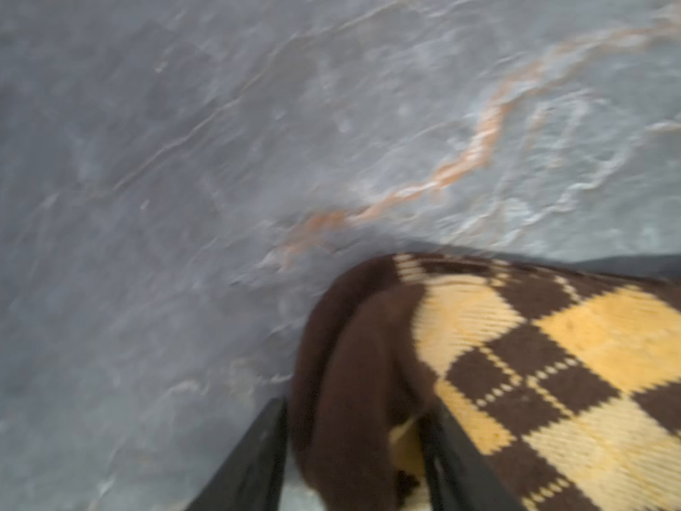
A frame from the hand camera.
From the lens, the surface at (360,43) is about 89 mm away.
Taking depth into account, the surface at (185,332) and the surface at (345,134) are 80 mm apart.
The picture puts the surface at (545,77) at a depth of 91 mm.
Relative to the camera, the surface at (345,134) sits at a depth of 91 mm.
